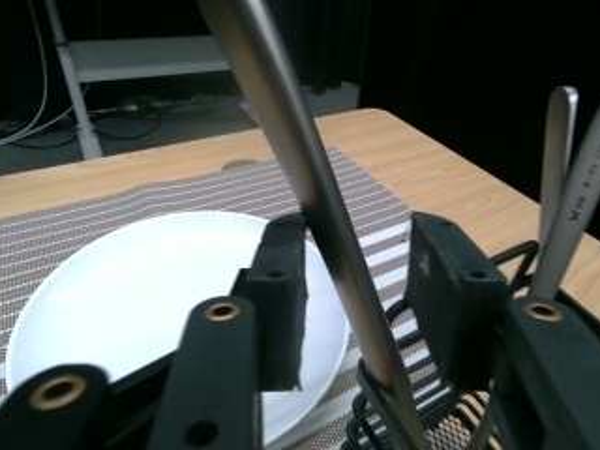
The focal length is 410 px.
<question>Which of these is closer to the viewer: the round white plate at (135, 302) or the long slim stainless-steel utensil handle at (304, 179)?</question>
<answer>the long slim stainless-steel utensil handle</answer>
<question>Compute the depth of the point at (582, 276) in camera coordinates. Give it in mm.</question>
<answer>338 mm</answer>
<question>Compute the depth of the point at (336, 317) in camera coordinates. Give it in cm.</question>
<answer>26.4 cm</answer>
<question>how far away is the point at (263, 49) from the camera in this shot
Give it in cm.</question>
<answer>7.0 cm</answer>
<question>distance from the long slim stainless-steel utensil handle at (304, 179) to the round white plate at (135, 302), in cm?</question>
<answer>23.9 cm</answer>
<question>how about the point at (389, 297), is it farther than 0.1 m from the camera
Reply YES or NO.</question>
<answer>YES</answer>
